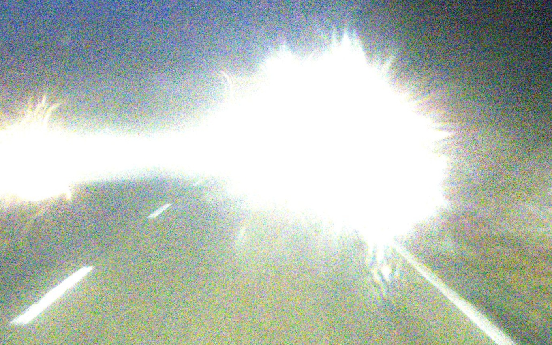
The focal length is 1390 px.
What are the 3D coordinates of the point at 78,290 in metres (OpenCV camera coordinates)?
(-1.83, 1.08, 12.91)

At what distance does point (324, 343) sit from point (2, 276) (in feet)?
17.6

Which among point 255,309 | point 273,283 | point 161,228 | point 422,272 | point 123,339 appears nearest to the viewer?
point 123,339

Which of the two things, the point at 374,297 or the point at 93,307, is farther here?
the point at 374,297

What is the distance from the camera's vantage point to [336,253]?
652 inches

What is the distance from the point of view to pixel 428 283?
13409mm

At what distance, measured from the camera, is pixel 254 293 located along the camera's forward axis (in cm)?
1263

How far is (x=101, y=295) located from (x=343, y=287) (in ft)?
7.91

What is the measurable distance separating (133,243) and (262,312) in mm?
6645

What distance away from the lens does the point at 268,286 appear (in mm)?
13223

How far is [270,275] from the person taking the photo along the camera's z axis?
551 inches

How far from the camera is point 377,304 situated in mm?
11843

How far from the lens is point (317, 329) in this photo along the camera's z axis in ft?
34.5

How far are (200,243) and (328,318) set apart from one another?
289 inches

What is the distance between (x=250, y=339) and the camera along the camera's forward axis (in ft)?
32.6

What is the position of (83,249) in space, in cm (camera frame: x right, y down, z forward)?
(-239, 95, 1730)

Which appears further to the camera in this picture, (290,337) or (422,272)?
(422,272)

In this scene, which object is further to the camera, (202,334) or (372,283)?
(372,283)

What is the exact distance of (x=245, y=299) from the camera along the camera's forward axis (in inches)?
478

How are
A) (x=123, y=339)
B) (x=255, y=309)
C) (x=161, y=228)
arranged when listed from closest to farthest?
1. (x=123, y=339)
2. (x=255, y=309)
3. (x=161, y=228)

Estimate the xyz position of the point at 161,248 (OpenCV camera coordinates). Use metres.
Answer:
(-1.41, 0.94, 17.24)

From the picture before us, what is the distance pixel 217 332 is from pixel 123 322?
30.3 inches

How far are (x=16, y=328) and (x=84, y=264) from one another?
4647mm
